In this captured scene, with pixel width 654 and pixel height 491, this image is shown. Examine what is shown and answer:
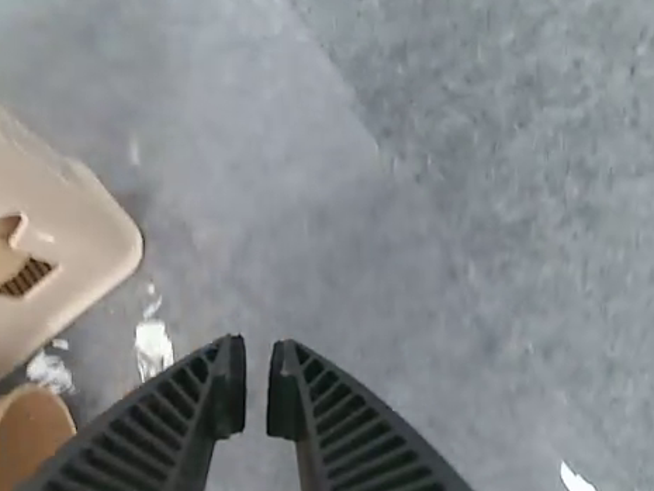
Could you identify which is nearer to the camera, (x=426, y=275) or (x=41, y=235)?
(x=41, y=235)

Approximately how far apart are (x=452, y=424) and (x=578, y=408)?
5.8 cm

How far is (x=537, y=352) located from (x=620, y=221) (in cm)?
7.6

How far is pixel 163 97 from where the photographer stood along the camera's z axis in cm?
33.4

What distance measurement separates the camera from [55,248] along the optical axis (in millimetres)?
240

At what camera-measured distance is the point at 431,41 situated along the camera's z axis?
1.105 ft

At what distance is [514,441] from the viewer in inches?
11.59

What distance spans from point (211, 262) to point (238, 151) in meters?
0.06

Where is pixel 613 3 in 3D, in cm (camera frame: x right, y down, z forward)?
(14.8, -12.5, 33.9)

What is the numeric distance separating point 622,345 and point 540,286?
1.75 inches

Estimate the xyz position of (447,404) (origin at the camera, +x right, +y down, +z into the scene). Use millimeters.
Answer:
(56, 74, 298)

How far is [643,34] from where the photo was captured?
33.5cm

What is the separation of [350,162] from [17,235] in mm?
168

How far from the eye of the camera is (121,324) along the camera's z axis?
0.31 meters

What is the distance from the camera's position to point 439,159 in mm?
323

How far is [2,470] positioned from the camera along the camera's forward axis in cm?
27.7

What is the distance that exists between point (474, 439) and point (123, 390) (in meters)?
0.17

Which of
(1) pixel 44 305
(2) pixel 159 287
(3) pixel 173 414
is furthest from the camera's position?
(2) pixel 159 287

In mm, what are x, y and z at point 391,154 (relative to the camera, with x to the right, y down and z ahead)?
(33, -46, 324)

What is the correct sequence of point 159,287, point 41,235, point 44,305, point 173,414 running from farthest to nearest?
1. point 159,287
2. point 44,305
3. point 41,235
4. point 173,414

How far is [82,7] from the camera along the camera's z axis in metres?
0.35

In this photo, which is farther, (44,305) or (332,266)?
(332,266)

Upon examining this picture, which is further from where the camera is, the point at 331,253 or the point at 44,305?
the point at 331,253
